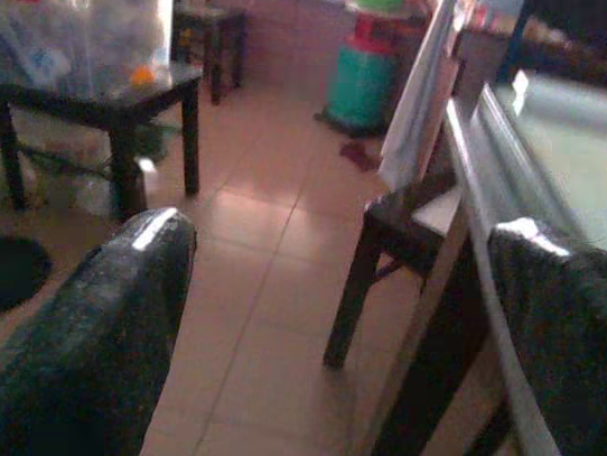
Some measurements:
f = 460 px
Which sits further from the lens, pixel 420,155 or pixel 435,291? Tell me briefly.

Out of pixel 435,291 and pixel 420,155, the one further from the camera is pixel 420,155.

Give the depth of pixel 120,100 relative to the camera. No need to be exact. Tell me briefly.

From the viewpoint of this photo, pixel 120,100 is 107 centimeters away.

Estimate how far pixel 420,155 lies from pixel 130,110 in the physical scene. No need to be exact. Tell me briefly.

Between pixel 130,110 and pixel 420,155, the distance is 80 centimeters.

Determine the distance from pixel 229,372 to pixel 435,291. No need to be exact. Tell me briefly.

In the real scene, pixel 229,372 and pixel 435,291 are separated by 71 centimeters, point to point.

